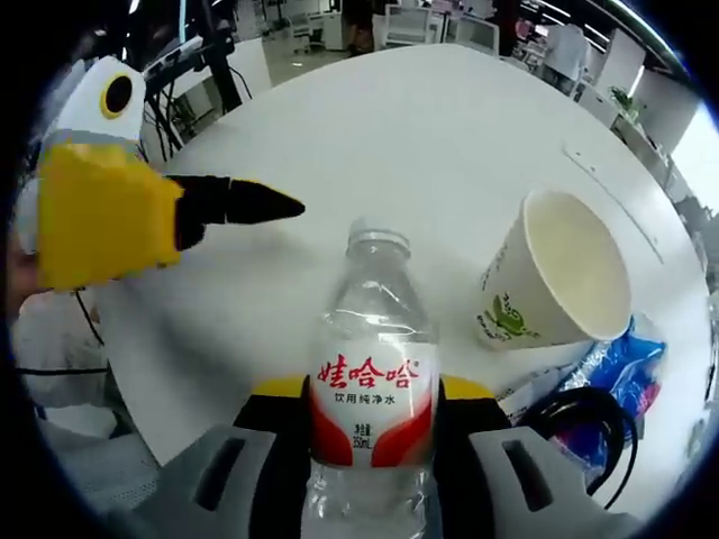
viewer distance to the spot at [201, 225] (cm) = 11.1
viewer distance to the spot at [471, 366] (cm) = 12.2
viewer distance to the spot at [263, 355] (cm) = 12.5
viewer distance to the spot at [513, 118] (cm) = 24.5
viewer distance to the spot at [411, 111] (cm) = 22.8
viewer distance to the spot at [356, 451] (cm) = 6.3
